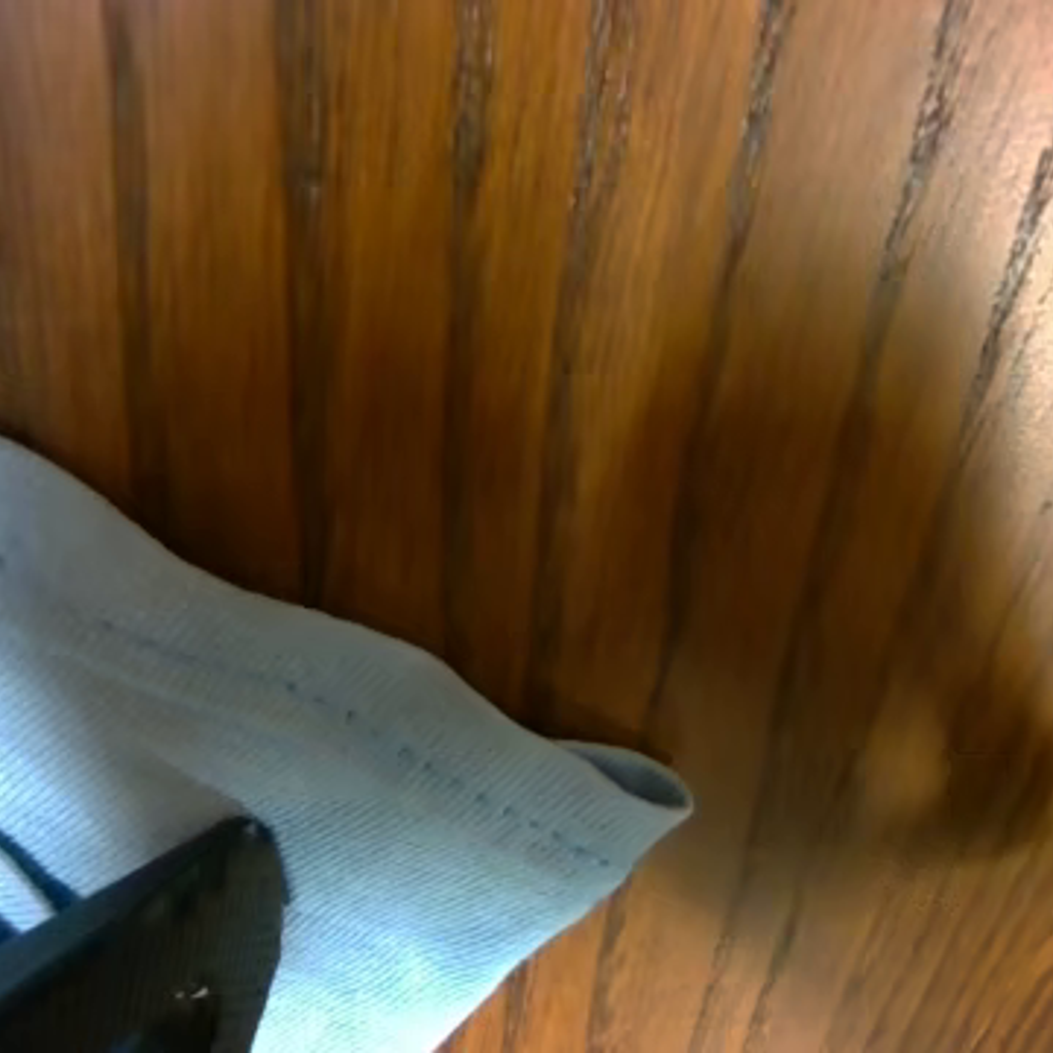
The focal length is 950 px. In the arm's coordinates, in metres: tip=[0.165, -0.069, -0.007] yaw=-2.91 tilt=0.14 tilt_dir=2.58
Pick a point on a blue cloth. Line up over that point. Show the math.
Blue cloth: pixel (71, 703)
Where the gripper would land: (666, 852)
Error right in the picture ≈ -0.052 m
Error up in the picture ≈ 0.023 m
Picture right, in the arm's axes = (cos(yaw), sin(yaw)) = (cos(-2.91), sin(-2.91)) = (-0.973, -0.230)
Picture up, in the arm's axes = (-sin(yaw), cos(yaw)) = (0.230, -0.973)
Move = error right × picture right + error up × picture up = -0.052 × (-0.973, -0.230) + 0.023 × (0.230, -0.973) = (0.056, -0.010) m
New position = tip + move = (0.165, -0.069) + (0.056, -0.010) = (0.221, -0.079) m
Length of the move = √(0.056² + (-0.010)²) = 0.057 m
Lined up already (within 0.02 m)? 0.057 ≥ 0.02, so no
